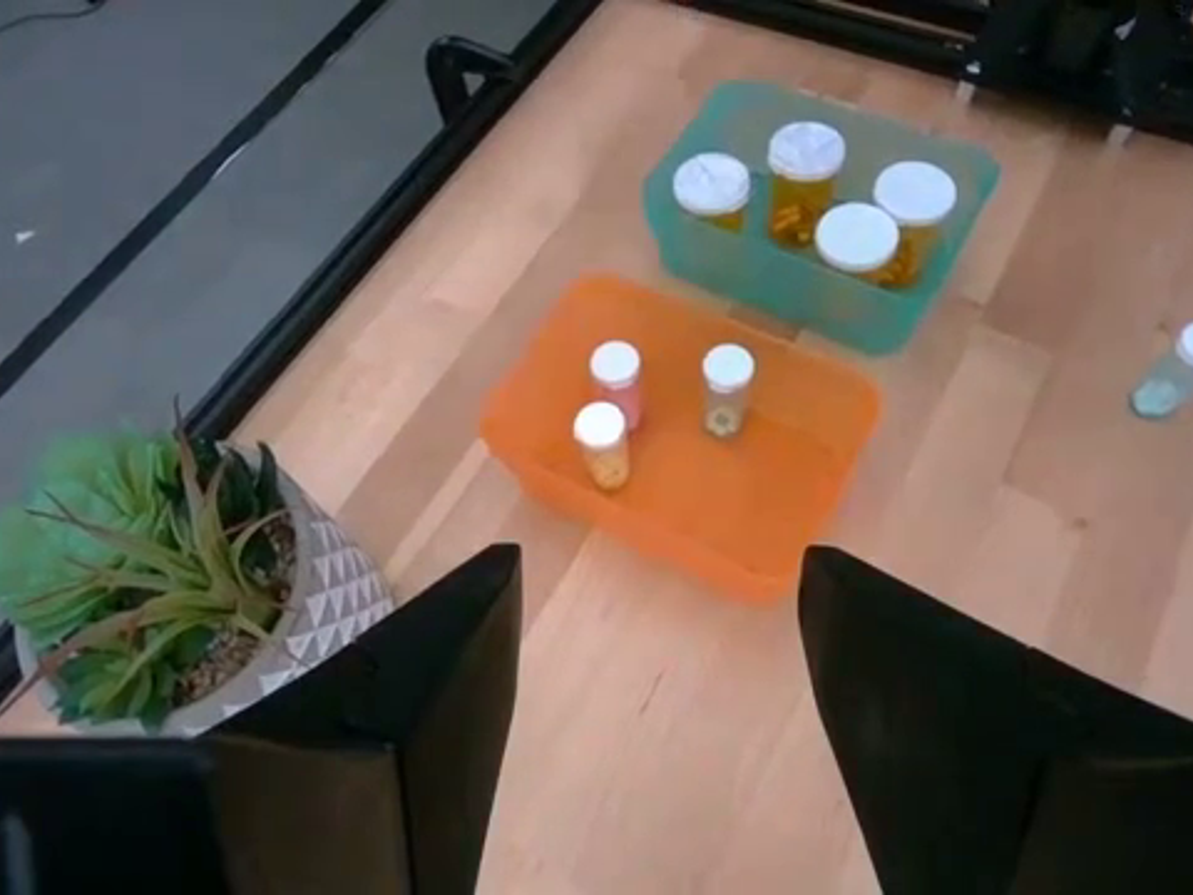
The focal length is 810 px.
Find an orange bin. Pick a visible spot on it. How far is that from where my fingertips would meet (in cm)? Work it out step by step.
Where the fingertips would meet: at (660, 595), depth ≈ 11.0 cm
Orange bin: at (724, 505), depth ≈ 46.3 cm
Forward = object depth - fingertip depth = 46.3 - 11.0 = 35.3 cm
Right of the fingertips ≈ 7.0 cm
Down from the fingertips ≈ 1.0 cm
Distance = √(forward² + right² + down²) = √(35.3² + 7.0² + 1.0²) = 36.0 cm
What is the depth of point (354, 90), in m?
1.984
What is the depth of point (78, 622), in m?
0.307
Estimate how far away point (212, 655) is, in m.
0.325
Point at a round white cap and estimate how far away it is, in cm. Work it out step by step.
Position in the image: (913, 195)
Edge pixels: (873, 193), (955, 193)
Size in pixels = 955 - 873 = 82 px
Actual size ≈ 4.6 cm
Distance from the camera = focal length · actual size / size in pixels = 810 · 4.6 / 82 = 45.4 cm
